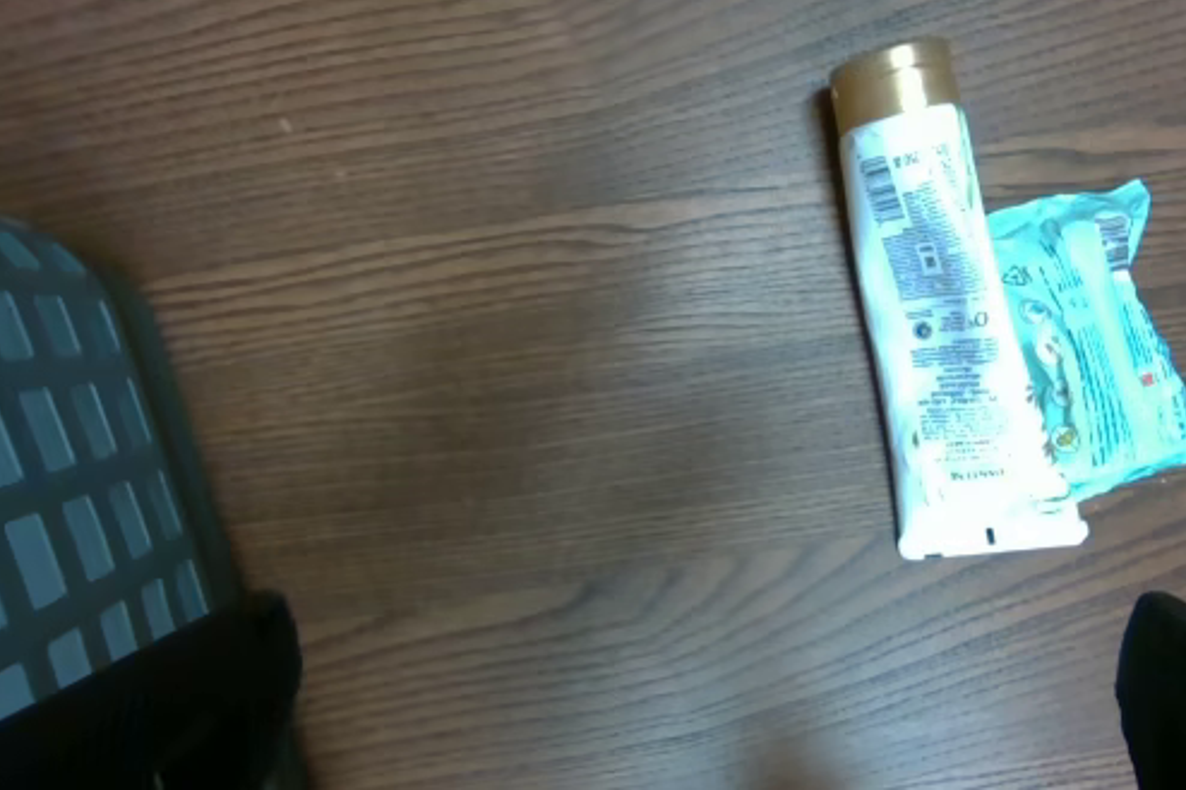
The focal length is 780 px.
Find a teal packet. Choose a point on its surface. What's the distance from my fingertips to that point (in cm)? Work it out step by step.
Where the fingertips would meet: pixel (687, 636), depth ≈ 9.5 cm
Teal packet: pixel (1110, 392), depth ≈ 31.8 cm
Ahead = object depth − fingertip depth = 31.8 − 9.5 = 22.3 cm
Right of the fingertips ≈ 17.1 cm
Down from the fingertips ≈ -2.0 cm
Straight-line distance = √(ahead² + right² + down²) = √(22.3² + 17.1² + (-2.0)²) = 28.2 cm
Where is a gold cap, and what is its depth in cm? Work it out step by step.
Position in the image: (891, 80)
Opposite edges: (834, 100), (949, 65)
Span in the image = √((949 − 834)² + (100 − 65)²) = 120 px
Physical span ≈ 4.5 cm
Depth = focal length × physical span / span in the image = 780 × 4.5 / 120 = 29.2 cm
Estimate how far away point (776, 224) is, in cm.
34.0
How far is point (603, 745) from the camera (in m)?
0.36
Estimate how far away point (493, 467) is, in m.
0.34
